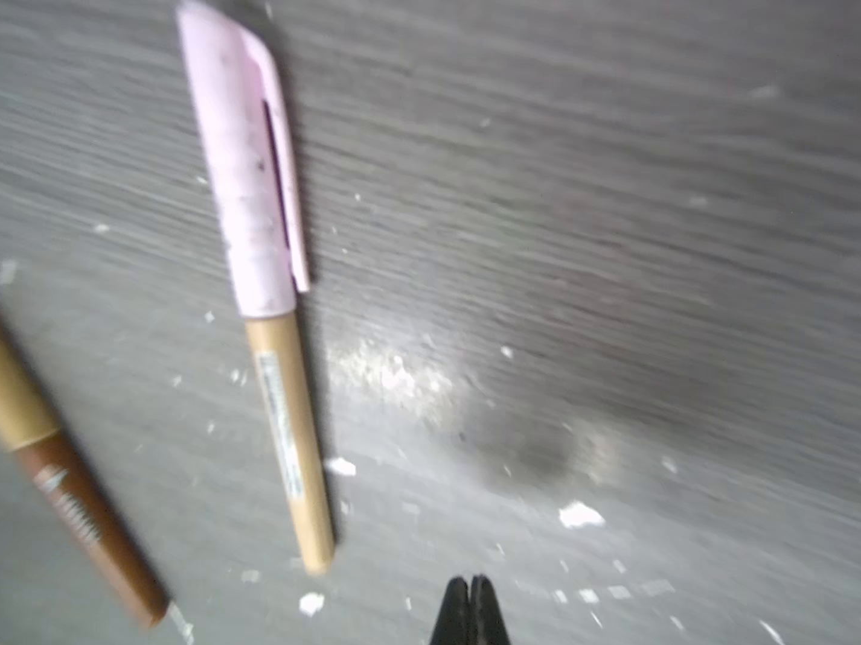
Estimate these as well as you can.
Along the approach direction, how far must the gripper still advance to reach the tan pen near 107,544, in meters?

0.043 m

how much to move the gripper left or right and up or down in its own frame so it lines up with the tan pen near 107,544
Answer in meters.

Left by 0.138 m; down by 0.035 m

